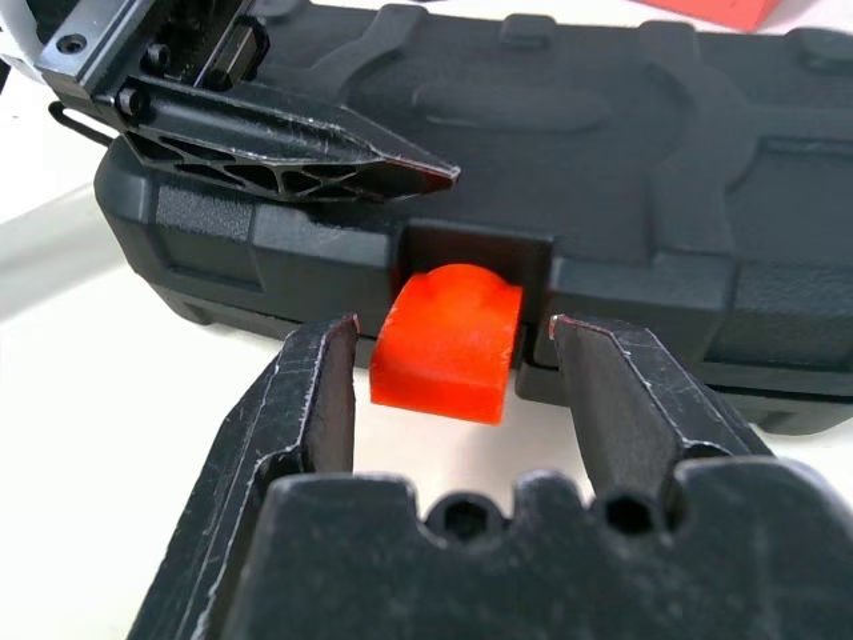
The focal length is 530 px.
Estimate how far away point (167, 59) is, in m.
0.123
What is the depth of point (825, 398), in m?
0.136
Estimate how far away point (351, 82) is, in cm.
16.7
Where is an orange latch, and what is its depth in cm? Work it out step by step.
Location: (448, 343)
Opposite edges: (381, 326), (514, 350)
Size in the image = √((514 − 381)² + (350 − 326)²) = 135 px
Actual size ≈ 3.0 cm
Depth = focal length × actual size / size in the image = 530 × 3.0 / 135 = 11.8 cm
